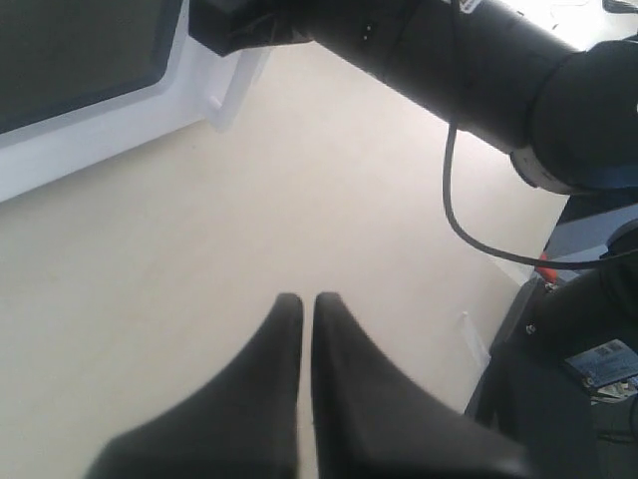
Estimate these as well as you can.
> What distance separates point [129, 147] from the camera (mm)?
423mm
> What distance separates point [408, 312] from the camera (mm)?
477mm
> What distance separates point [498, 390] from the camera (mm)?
476mm
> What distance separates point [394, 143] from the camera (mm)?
608mm
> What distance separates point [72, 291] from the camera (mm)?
360mm
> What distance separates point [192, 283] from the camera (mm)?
399mm
